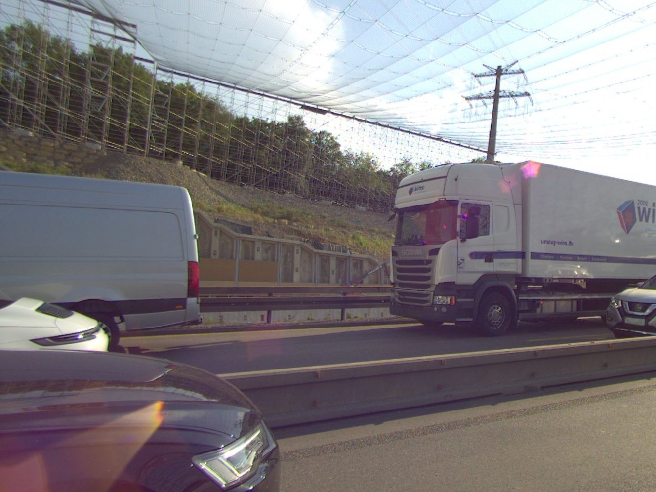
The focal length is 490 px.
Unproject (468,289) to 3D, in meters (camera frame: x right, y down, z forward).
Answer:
(3.06, 0.91, 10.33)

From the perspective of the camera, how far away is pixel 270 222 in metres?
67.3

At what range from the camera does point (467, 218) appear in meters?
10.1

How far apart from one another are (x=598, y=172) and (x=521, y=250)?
353 centimetres

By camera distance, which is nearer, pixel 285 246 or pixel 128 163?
pixel 285 246

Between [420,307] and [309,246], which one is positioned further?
[309,246]

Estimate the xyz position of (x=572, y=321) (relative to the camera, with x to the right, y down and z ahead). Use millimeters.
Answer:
(6724, 1986, 12716)

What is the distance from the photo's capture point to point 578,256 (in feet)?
39.0

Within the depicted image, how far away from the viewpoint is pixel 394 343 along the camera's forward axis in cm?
886

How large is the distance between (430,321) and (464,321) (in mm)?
898

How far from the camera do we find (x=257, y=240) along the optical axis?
190 feet

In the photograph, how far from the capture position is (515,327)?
1133 cm

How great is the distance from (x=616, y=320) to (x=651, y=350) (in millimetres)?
2957

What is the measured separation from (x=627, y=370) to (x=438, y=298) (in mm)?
4339

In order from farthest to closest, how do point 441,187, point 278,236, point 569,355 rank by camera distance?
point 278,236 → point 441,187 → point 569,355

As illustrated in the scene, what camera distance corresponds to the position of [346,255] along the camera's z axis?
2506 inches

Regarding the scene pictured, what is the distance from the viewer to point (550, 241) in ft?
37.5

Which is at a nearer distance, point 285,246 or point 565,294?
point 565,294

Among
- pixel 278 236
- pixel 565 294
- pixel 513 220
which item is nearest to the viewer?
pixel 513 220

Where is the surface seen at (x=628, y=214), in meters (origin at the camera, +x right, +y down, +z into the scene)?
(8.41, -0.87, 12.91)

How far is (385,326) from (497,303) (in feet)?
8.61

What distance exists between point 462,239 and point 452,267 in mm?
648

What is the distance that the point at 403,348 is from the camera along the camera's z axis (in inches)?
330
